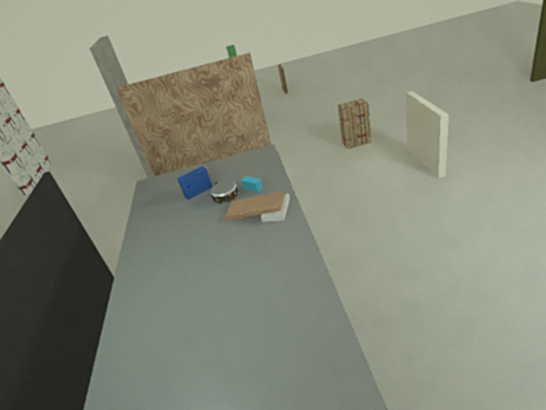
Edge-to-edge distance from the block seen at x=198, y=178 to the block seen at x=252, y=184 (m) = 0.119
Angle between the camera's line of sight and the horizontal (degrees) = 34
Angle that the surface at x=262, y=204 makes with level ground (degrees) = 8
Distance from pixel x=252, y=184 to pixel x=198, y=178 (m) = 0.184
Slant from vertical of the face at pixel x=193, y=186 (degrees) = 0
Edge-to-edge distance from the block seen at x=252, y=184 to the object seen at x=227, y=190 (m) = 0.020
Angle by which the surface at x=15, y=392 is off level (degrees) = 90
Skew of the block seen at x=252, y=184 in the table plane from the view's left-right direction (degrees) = 34
